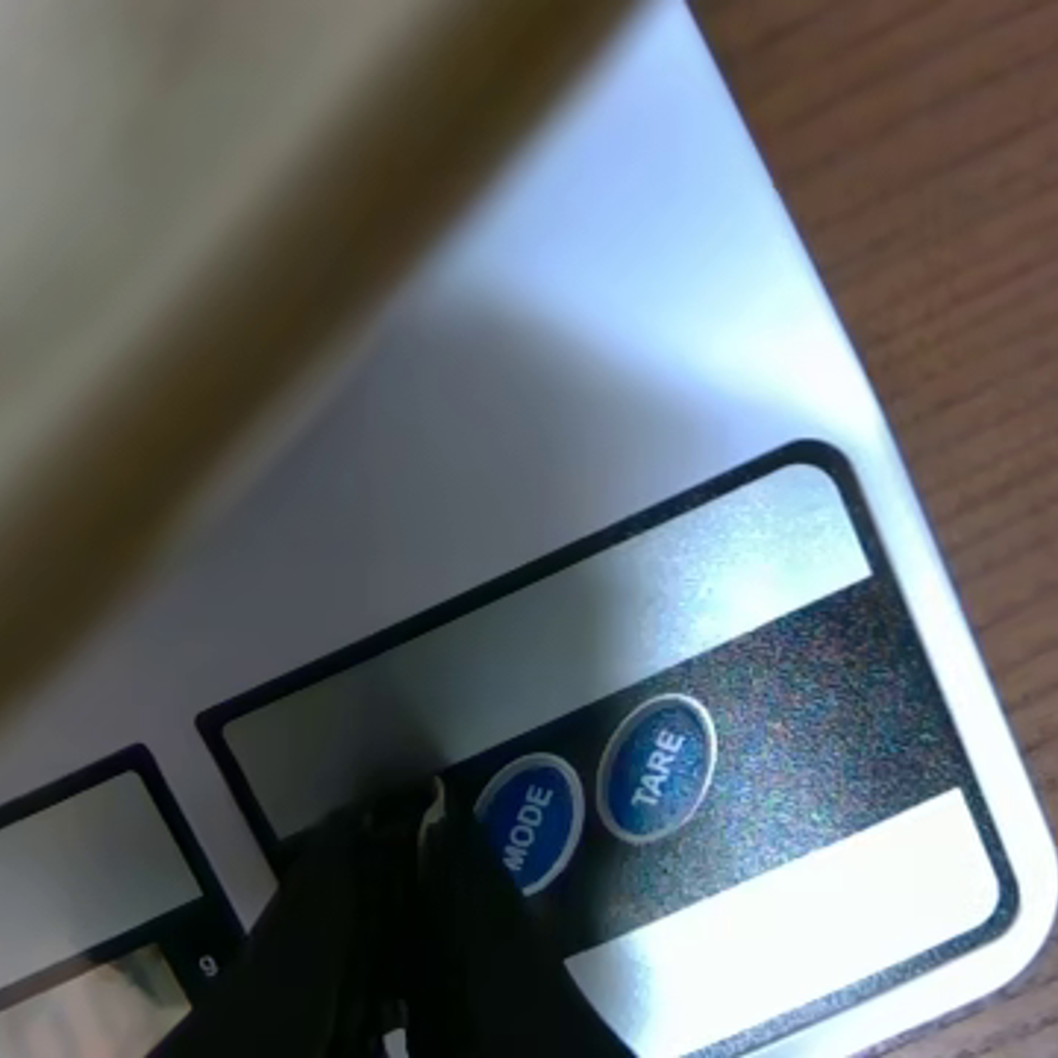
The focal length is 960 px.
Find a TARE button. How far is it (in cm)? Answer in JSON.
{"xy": [662, 750], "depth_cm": 9.4}
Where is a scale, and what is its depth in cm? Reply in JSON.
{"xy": [568, 589], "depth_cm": 9.3}
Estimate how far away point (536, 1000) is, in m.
0.061
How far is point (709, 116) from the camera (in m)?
0.091
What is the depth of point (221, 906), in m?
0.095
